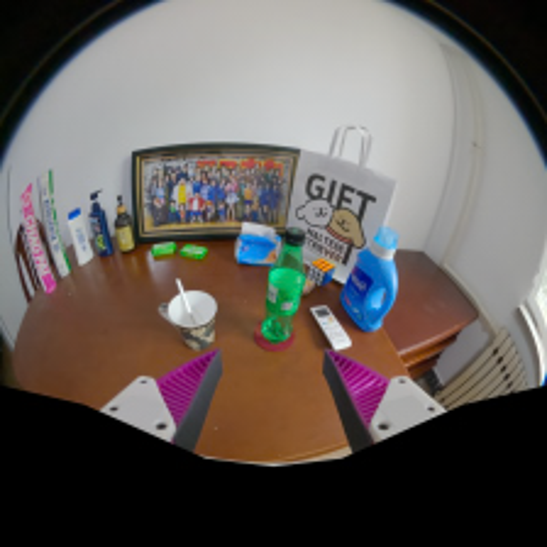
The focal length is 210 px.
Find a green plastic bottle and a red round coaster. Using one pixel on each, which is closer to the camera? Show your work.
Green plastic bottle: at (286, 277), depth ≈ 33.1 cm
Red round coaster: at (260, 338), depth ≈ 44.3 cm
Depths: 33.1 < 44.3
Closer: green plastic bottle
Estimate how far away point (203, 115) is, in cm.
56.7
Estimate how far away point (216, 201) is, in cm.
70.8
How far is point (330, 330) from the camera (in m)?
0.458
